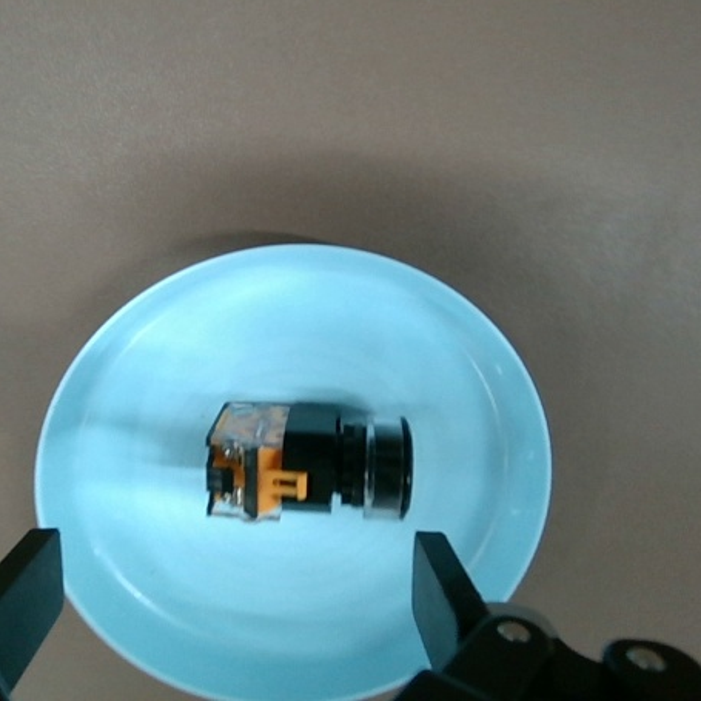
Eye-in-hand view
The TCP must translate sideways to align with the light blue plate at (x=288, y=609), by 0.6 inches to the right.
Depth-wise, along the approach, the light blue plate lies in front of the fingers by 3.1 inches.
